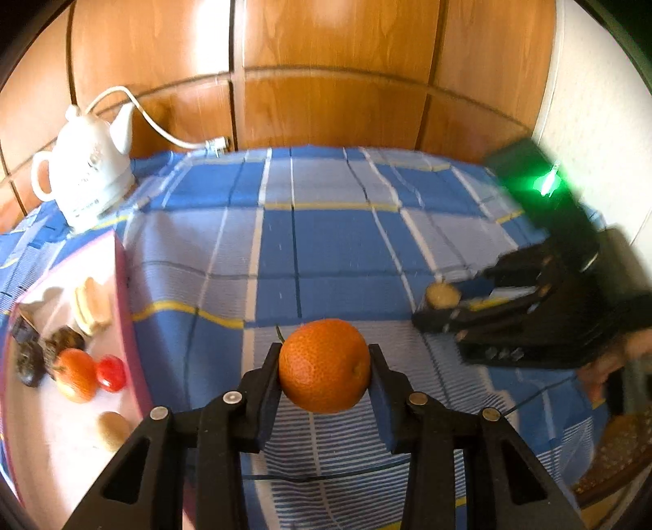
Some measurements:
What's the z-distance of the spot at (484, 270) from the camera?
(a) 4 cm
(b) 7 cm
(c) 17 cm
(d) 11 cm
(c) 17 cm
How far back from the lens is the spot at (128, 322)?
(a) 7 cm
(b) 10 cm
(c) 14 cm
(c) 14 cm
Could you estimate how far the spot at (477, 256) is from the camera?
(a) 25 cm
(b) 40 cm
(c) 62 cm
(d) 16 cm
(a) 25 cm
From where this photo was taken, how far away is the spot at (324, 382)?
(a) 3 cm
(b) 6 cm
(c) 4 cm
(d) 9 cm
(d) 9 cm
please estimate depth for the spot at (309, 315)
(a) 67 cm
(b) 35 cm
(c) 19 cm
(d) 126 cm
(c) 19 cm
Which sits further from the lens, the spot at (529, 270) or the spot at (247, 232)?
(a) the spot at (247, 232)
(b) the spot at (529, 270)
(a) the spot at (247, 232)
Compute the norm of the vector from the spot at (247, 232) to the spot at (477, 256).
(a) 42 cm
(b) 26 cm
(b) 26 cm
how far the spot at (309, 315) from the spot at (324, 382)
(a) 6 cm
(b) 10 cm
(b) 10 cm
